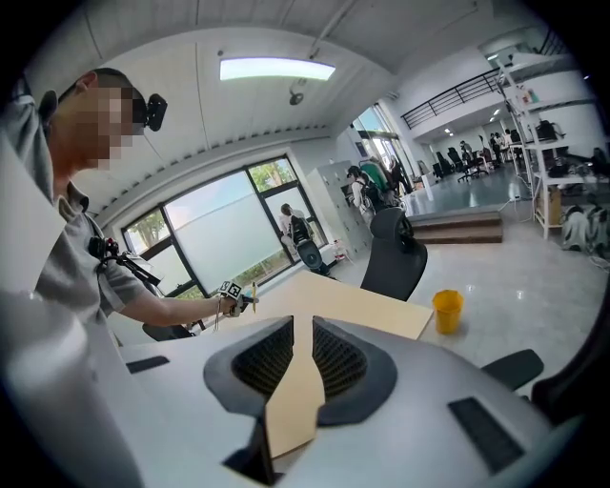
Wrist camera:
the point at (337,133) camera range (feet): 9.5
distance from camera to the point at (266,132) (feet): 7.3
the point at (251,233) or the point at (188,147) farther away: point at (251,233)
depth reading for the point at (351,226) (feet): 8.6
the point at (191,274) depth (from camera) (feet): 7.1
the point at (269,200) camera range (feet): 9.1
